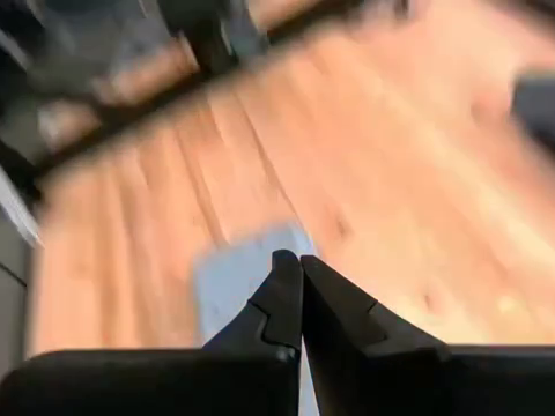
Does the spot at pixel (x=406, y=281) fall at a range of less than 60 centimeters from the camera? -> Yes.
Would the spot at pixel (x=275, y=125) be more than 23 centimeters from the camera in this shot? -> Yes.
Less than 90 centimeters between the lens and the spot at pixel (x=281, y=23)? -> Yes.
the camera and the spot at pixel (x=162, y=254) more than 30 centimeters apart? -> Yes.
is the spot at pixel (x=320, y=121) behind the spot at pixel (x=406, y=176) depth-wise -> Yes.
